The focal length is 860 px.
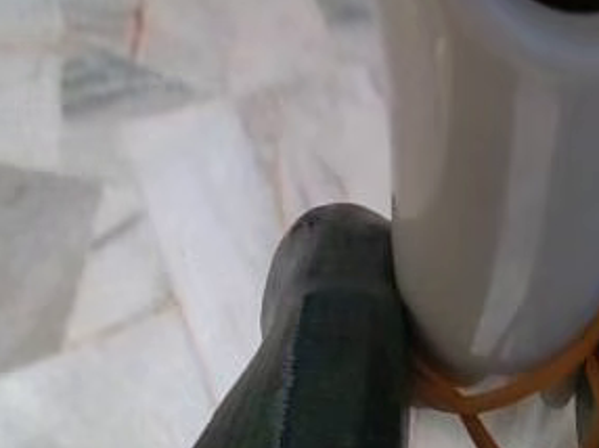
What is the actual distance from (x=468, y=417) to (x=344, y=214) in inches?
0.98

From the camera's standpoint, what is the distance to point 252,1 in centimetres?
106.7

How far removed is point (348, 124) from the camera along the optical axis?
99.3cm

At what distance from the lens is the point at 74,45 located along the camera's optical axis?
1.035 m

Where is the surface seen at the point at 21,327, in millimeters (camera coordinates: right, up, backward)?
(-271, -103, -893)

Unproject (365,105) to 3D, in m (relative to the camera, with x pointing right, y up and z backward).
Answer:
(0.081, 0.140, -1.003)

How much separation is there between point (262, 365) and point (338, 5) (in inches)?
40.90

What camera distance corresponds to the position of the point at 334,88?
1013 millimetres

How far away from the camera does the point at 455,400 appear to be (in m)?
0.073

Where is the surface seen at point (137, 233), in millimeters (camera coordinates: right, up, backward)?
(-168, -10, -935)

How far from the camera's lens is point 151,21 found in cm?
105.1

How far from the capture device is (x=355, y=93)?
1011 millimetres

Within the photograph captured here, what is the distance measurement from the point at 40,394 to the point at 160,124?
0.318 m

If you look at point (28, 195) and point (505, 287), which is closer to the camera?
point (505, 287)

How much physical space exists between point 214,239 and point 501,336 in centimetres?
87.0

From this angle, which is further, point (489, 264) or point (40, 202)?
point (40, 202)

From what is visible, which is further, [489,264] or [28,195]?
[28,195]

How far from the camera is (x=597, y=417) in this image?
0.069 metres

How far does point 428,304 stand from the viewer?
0.232 ft
